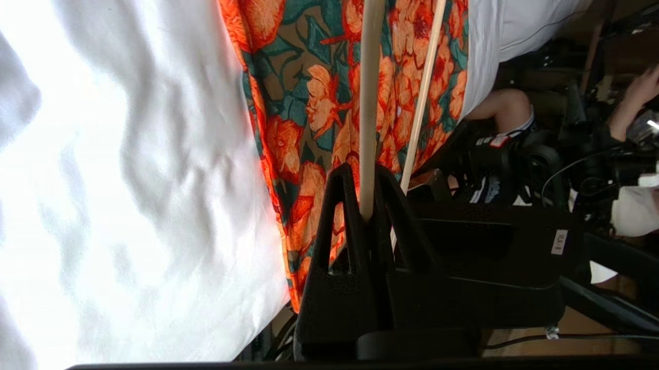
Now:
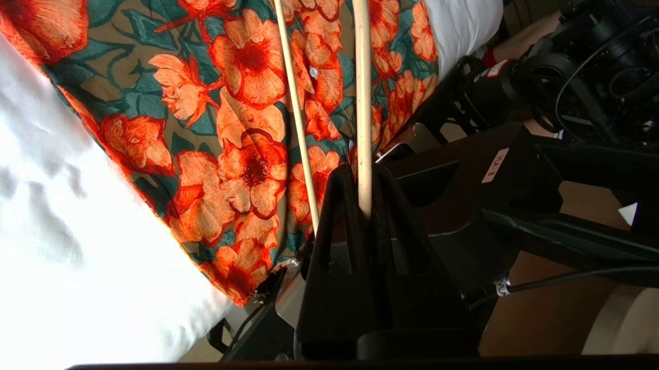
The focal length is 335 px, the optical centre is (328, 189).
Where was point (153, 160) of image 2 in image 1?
[288, 166]
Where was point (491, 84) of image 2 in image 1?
[492, 152]
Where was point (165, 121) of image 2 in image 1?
[303, 129]
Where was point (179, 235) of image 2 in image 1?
[290, 243]
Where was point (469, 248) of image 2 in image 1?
[546, 302]
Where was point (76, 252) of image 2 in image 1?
[211, 247]
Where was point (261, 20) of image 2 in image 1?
[383, 55]
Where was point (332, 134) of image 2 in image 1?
[393, 167]
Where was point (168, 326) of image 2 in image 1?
[248, 328]
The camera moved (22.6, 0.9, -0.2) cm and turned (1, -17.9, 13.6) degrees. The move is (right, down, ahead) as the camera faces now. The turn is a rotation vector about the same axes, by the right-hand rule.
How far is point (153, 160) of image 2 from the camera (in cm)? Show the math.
In image 1: (288, 166)
Lens distortion: small
Without the rotation = (288, 166) rotated by (-1, 17.9, -13.6) degrees = (389, 169)
Disparity in x = 389 - 153 = 236 px
Pixels from centre = 389 - 328 = 61 px
Depth = (focal length * move right - pixels from centre * move ahead) / disparity = (335 * 22.6 - 61 * (-0.2)) / 236 = (7571 - (-12.2)) / 236 = 7583.2 / 236 = 32.1 cm
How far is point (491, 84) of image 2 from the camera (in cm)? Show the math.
In image 1: (492, 152)
Lens distortion: small
Without the rotation = (492, 152) rotated by (-1, 17.9, -13.6) degrees = (632, 89)
Disparity in x = 632 - 491 = 141 px
Pixels from centre = 632 - 328 = 304 px
Depth = (focal length * move right - pixels from centre * move ahead) / disparity = (335 * 22.6 - 304 * (-0.2)) / 141 = (7571 - (-60.8)) / 141 = 7631.8 / 141 = 54.1 cm
